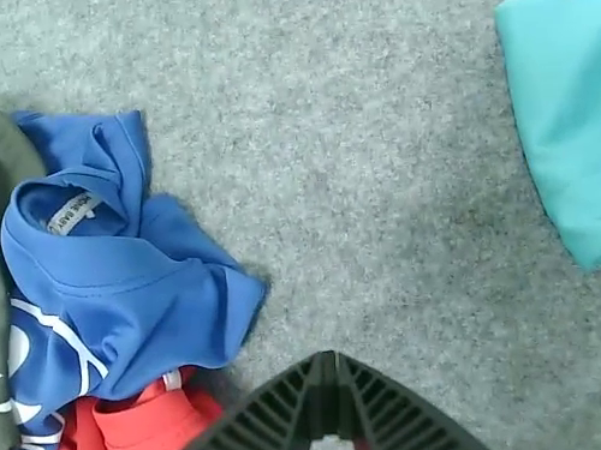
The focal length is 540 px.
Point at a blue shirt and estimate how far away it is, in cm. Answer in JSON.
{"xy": [128, 297], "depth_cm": 22.7}
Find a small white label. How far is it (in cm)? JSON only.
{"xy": [79, 207], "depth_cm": 27.4}
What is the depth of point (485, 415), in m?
0.252
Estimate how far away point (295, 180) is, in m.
0.290
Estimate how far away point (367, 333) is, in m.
0.268
